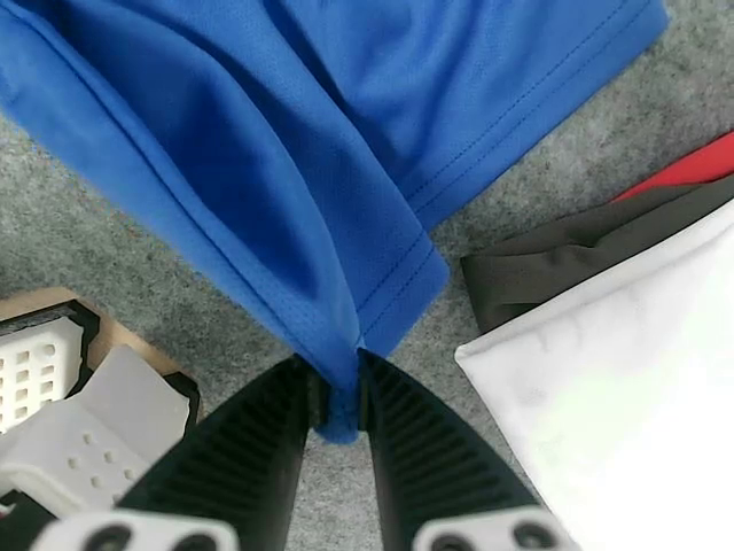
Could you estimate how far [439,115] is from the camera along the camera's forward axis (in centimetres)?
19.2

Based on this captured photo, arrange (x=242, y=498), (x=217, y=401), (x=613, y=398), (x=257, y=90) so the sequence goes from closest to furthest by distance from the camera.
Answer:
(x=242, y=498) < (x=257, y=90) < (x=613, y=398) < (x=217, y=401)

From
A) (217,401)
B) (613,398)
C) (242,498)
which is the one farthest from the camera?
(217,401)

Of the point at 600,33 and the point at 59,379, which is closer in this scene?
the point at 600,33

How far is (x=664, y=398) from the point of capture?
206mm

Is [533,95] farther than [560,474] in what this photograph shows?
No

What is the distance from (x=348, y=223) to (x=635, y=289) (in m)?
0.113

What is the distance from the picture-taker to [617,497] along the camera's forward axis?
0.723 feet

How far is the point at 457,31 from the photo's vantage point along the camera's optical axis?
0.185m

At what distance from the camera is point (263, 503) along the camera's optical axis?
0.086m

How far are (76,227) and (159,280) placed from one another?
1.49 inches

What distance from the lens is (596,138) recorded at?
0.223 metres

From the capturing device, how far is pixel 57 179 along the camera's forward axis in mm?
204

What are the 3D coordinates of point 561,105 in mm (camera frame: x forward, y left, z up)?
(196, -69, 64)

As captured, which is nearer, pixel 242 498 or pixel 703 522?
pixel 242 498

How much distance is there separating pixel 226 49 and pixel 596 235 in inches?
6.26

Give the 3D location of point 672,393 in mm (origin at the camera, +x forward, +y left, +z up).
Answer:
(206, -117, -46)

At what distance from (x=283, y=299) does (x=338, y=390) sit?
0.027 m

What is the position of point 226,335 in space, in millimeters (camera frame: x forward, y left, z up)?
(234, 69, -27)

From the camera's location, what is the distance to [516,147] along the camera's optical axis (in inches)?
7.98

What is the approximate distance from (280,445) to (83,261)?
161 millimetres

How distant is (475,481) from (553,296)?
0.445 feet

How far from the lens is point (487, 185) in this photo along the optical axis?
0.216 m
